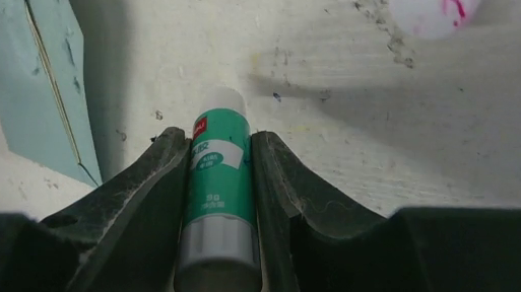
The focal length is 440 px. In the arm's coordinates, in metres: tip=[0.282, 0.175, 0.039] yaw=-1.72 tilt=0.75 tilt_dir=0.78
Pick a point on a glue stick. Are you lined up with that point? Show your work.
Glue stick: pixel (218, 275)
Where the gripper would land if lowered vertically: (272, 101)
Offset right in the image ≈ 0.036 m (measured in the arm's xy plane; from this camera angle, the point appears left of the landing spot)
Offset up in the image ≈ 0.003 m
Image right, in the arm's axes = (cos(yaw), sin(yaw)) = (cos(-1.72), sin(-1.72)) = (-0.149, -0.989)
Image up, in the arm's axes = (-sin(yaw), cos(yaw)) = (0.989, -0.149)
Move = offset right * image right + offset up * image up = 0.036 * (-0.149, -0.989) + 0.003 * (0.989, -0.149) = (-0.002, -0.036) m
Target = tip + move = (0.282, 0.175) + (-0.002, -0.036) = (0.280, 0.139) m
Distance to move = sqrt((-0.002)^2 + (-0.036)^2) = 0.036 m
Lined up (within 0.02 m)? 0.036 >= 0.02, so no
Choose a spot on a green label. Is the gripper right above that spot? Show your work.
Green label: pixel (218, 175)
Where the gripper would land if lowered vertically: (272, 101)
Offset right in the image ≈ 0.021 m (measured in the arm's xy plane; from this camera angle, the point appears left of the landing spot)
Offset up in the image ≈ 0.010 m (measured in the arm's xy plane; from this camera angle, the point appears below the landing spot)
Image right, in the arm's axes = (cos(yaw), sin(yaw)) = (cos(-1.72), sin(-1.72)) = (-0.149, -0.989)
Image up, in the arm's axes = (-sin(yaw), cos(yaw)) = (0.989, -0.149)
Move = offset right * image right + offset up * image up = 0.021 * (-0.149, -0.989) + 0.010 * (0.989, -0.149) = (0.007, -0.022) m
Target = tip + move = (0.282, 0.175) + (0.007, -0.022) = (0.289, 0.153) m
Distance to move = sqrt(0.007^2 + (-0.022)^2) = 0.023 m
Lined up (within 0.02 m)? 0.023 >= 0.02, so no
